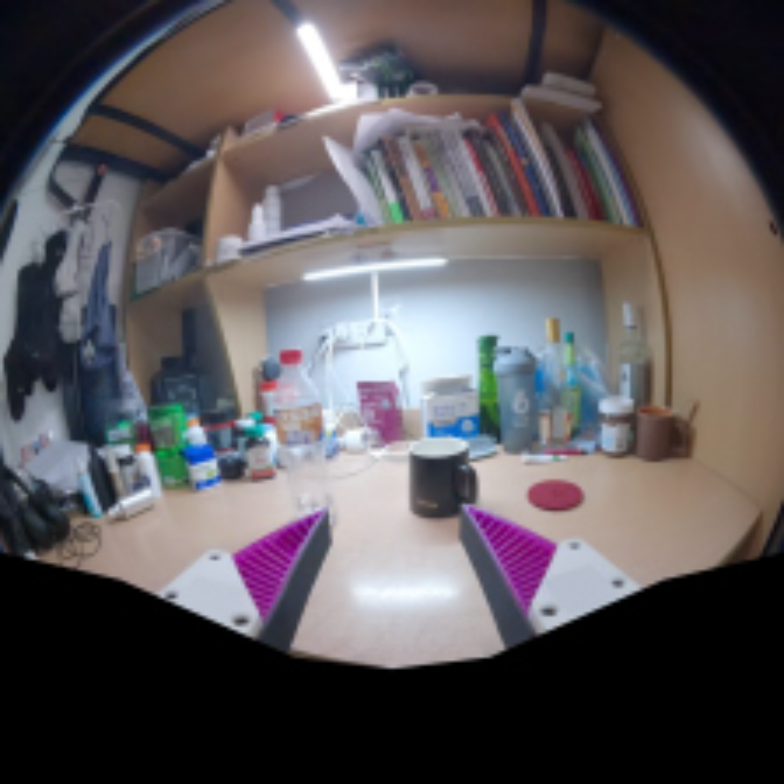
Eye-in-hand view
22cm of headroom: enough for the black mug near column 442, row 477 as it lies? Yes.
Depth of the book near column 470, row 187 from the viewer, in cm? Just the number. 51.2
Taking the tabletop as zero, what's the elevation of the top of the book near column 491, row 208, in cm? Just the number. 70.9
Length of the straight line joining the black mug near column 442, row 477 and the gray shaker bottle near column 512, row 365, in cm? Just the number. 30.6
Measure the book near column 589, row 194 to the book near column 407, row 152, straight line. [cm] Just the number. 41.2
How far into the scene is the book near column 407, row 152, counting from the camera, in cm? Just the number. 49.3
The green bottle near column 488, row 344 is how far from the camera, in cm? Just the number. 68.9
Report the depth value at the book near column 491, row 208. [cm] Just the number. 50.9
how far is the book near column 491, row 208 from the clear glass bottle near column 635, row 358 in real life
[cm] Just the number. 45.7
